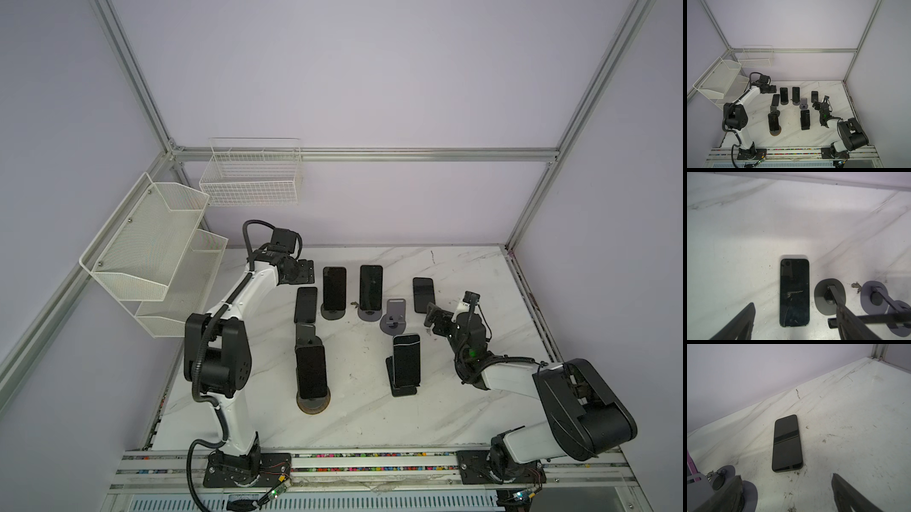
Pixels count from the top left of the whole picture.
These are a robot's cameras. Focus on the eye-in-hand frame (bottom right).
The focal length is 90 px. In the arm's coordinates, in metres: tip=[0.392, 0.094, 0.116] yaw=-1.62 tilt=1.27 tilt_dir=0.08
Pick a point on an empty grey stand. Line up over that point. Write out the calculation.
Empty grey stand: at (694, 487)
Where the gripper would land: (807, 497)
Offset right in the picture ≈ -0.133 m
Offset up in the picture ≈ 0.004 m
Picture right, in the arm's axes = (cos(yaw), sin(yaw)) = (cos(-1.62), sin(-1.62)) = (-0.049, -0.999)
Picture up, in the arm's axes = (-sin(yaw), cos(yaw)) = (0.999, -0.049)
Move = offset right × picture right + offset up × picture up = -0.133 × (-0.049, -0.999) + 0.004 × (0.999, -0.049) = (0.011, 0.133) m
Goal = tip + move = (0.392, 0.094) + (0.011, 0.133) = (0.403, 0.227) m
Distance to move = √(0.011² + 0.133²) = 0.133 m
Lined up before the move (within 0.02 m)? 0.133 ≥ 0.02, so no
